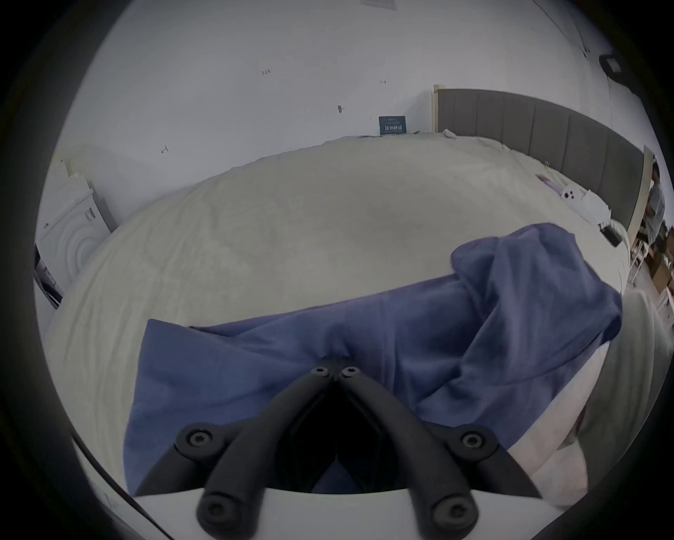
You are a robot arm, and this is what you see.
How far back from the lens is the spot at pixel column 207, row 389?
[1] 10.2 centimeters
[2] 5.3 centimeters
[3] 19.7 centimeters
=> [1] 10.2 centimeters
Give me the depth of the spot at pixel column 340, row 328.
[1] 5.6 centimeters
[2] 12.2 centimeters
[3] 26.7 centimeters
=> [2] 12.2 centimeters
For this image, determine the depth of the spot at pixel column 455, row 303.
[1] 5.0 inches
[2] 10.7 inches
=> [1] 5.0 inches
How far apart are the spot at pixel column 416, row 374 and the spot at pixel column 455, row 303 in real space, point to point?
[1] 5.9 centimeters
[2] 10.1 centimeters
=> [1] 5.9 centimeters
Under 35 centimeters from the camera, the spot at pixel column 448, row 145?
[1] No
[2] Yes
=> [1] No
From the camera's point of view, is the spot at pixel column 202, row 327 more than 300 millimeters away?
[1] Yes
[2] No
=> [2] No
